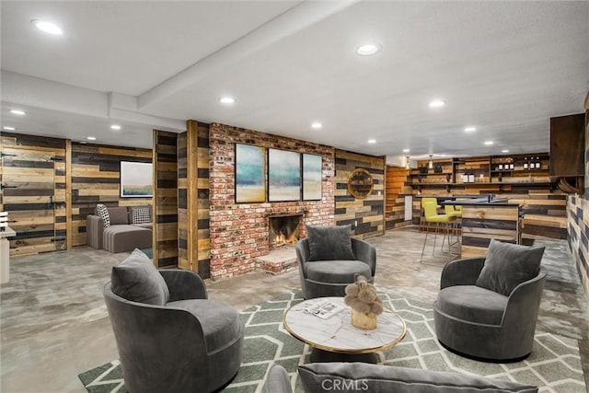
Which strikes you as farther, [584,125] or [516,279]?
[584,125]

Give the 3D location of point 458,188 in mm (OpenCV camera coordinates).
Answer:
(5243, -264, 9750)

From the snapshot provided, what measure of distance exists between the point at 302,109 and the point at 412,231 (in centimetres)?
693

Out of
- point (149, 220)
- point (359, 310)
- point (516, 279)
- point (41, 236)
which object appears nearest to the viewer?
point (359, 310)

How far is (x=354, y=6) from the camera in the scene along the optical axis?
173cm

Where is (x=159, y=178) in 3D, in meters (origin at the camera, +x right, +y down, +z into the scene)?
(-2.13, -0.29, 4.83)

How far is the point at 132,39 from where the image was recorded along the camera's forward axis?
91.6 inches

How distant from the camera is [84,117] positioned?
12.4 feet

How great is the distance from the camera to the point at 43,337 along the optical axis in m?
2.70

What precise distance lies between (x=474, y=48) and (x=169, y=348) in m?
2.82

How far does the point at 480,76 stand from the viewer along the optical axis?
274 cm

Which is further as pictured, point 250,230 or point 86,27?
point 250,230

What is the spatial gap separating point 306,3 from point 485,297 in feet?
8.32

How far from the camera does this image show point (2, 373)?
85.7 inches

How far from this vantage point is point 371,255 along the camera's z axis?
3561 millimetres

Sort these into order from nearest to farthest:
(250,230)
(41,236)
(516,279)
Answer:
(516,279) < (250,230) < (41,236)

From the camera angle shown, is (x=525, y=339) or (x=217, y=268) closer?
(x=525, y=339)

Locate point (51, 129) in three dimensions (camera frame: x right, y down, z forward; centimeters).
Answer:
(-411, -114, 518)

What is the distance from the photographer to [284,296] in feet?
12.1

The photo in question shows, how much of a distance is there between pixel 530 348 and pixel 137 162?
789 cm

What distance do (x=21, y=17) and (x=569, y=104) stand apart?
207 inches

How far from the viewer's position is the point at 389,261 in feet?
18.0

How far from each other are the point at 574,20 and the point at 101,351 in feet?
13.2
